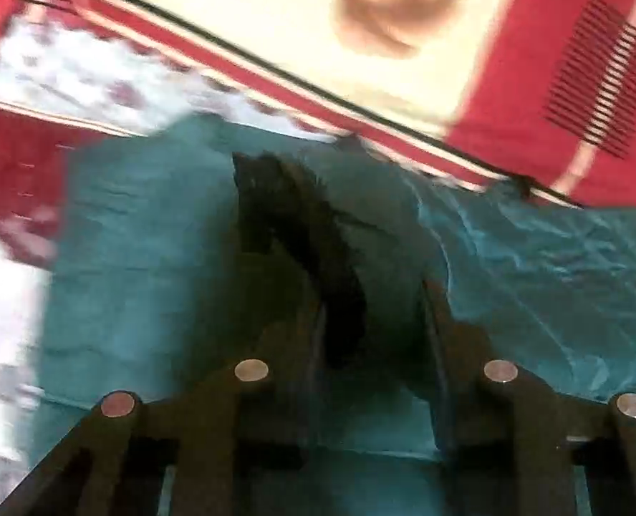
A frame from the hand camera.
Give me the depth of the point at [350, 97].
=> 323 mm
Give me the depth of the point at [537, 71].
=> 319 mm
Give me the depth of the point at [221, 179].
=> 246 mm
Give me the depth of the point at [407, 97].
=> 324 mm
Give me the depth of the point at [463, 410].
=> 74 mm
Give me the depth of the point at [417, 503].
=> 200 mm
